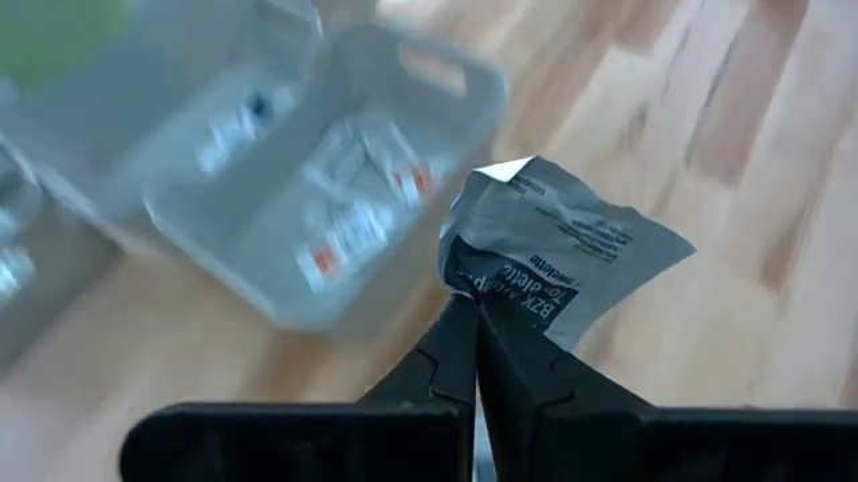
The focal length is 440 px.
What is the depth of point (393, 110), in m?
0.338
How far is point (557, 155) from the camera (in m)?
0.329
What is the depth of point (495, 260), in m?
0.106
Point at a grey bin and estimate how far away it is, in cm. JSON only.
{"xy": [204, 208], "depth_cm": 27.9}
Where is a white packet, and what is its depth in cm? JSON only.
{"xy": [550, 252], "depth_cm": 10.6}
